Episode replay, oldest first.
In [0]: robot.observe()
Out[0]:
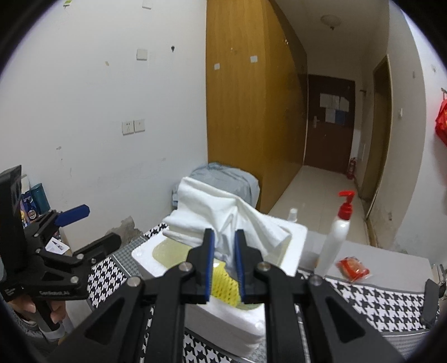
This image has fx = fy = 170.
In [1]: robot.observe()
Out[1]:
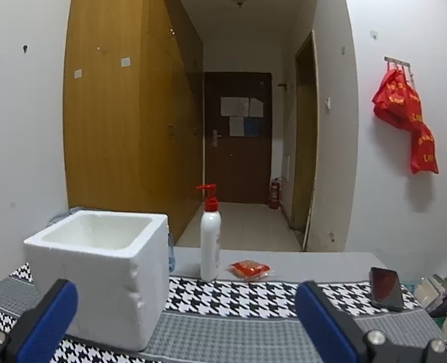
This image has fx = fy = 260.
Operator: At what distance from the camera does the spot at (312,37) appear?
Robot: In camera coordinates, the spot at (312,37) has a depth of 1949 millimeters.
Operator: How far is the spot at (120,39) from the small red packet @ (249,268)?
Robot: A string stretched from the spot at (120,39) to the small red packet @ (249,268) would measure 1562 millimeters.
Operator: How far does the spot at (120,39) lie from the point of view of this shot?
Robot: In camera coordinates, the spot at (120,39) has a depth of 1397 millimeters.
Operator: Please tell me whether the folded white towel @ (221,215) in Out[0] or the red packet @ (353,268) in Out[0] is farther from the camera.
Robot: Of the folded white towel @ (221,215) in Out[0] and the red packet @ (353,268) in Out[0], the camera is farther from the red packet.
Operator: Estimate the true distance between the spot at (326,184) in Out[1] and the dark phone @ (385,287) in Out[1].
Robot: The distance of the spot at (326,184) in Out[1] from the dark phone @ (385,287) in Out[1] is about 1504 millimeters.
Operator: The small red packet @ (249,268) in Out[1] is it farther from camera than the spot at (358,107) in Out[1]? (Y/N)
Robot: N.
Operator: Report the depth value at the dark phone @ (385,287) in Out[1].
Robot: The dark phone @ (385,287) in Out[1] is at a depth of 451 millimeters.
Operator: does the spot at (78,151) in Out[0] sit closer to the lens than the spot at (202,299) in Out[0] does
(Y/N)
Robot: N.
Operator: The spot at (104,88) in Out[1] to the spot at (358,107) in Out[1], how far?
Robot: In the real scene, the spot at (104,88) in Out[1] and the spot at (358,107) in Out[1] are separated by 1512 millimeters, point to point.
